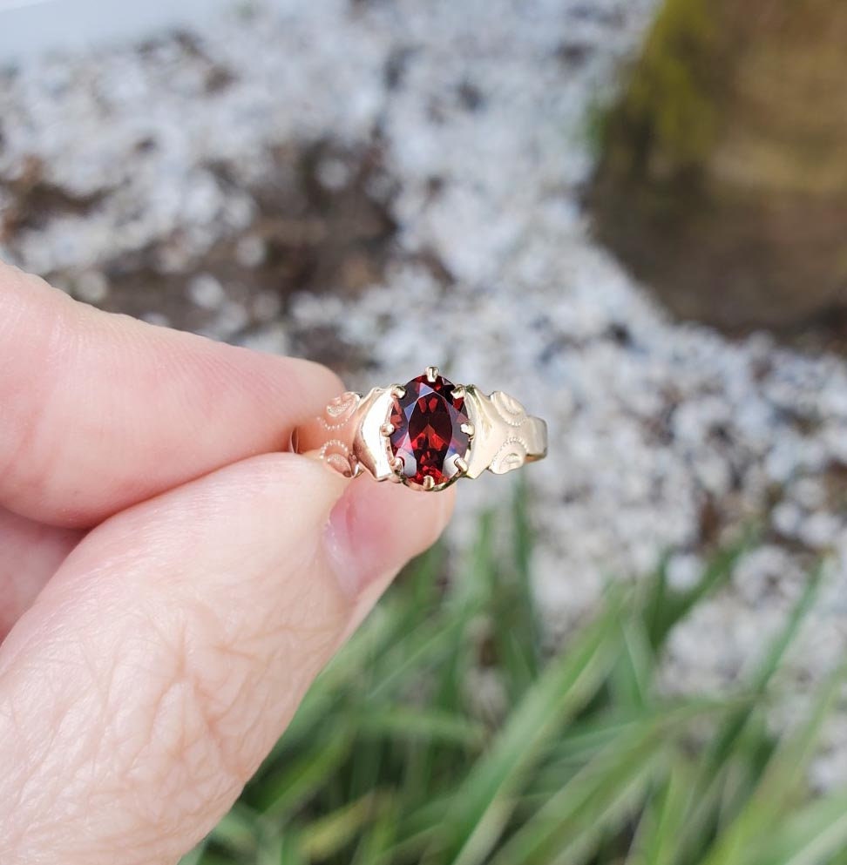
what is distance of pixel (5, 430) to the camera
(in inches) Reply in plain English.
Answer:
The distance from the camera to pixel (5, 430) is 4.4 inches.
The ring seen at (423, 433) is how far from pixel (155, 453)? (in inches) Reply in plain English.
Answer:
In the real scene, pixel (155, 453) and the ring seen at (423, 433) are separated by 0.9 inches, point to point.
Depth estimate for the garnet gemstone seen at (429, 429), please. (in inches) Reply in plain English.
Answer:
The camera is separated from the garnet gemstone seen at (429, 429) by 4.2 inches.
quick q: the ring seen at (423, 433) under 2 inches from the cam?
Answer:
nope
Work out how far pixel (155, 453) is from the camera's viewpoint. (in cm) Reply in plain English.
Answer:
From where the picture was taken, pixel (155, 453) is about 11.5 centimeters away.
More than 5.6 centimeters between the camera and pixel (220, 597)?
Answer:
yep
